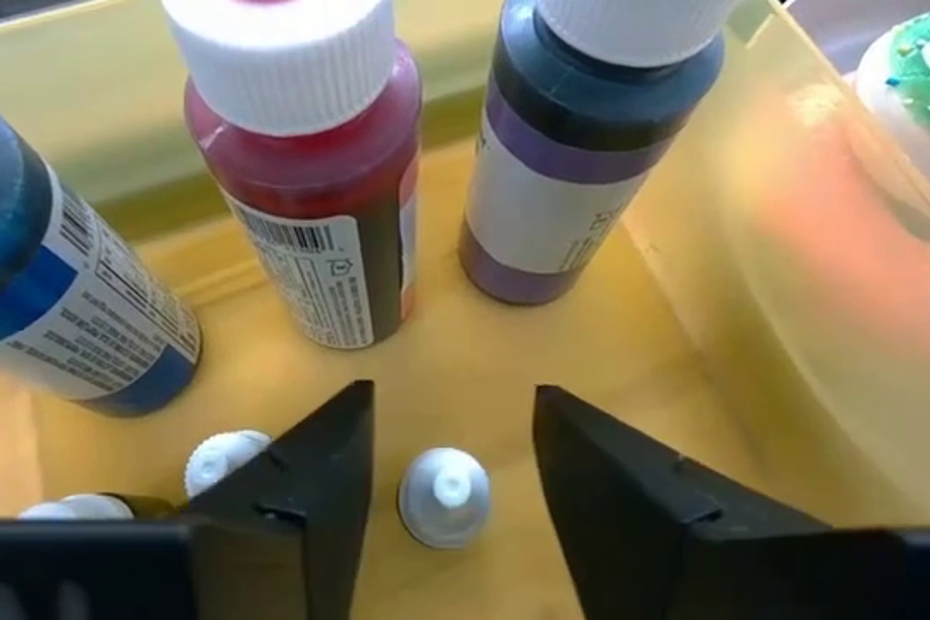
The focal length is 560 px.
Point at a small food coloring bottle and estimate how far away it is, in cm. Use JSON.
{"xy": [303, 85], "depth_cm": 6.3}
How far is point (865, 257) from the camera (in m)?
0.109
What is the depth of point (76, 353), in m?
0.099
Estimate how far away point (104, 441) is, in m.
0.137
